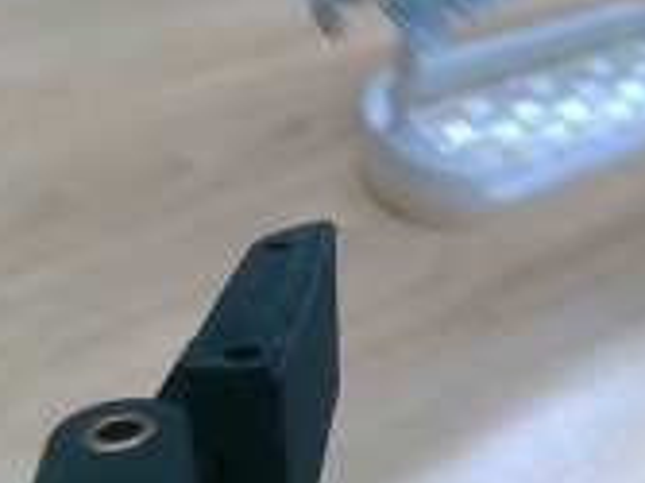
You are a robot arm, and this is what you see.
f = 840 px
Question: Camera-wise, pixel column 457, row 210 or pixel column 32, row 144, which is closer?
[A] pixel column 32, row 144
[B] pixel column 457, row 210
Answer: [B] pixel column 457, row 210

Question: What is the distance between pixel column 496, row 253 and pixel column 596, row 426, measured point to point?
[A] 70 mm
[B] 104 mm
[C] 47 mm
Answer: [A] 70 mm

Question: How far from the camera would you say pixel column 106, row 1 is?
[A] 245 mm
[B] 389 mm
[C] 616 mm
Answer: [B] 389 mm

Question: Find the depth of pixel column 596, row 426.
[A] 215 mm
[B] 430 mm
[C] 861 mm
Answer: [A] 215 mm

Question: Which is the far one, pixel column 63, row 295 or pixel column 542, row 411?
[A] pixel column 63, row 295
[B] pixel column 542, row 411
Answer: [A] pixel column 63, row 295

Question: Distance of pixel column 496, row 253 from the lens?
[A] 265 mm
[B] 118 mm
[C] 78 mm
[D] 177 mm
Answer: [A] 265 mm

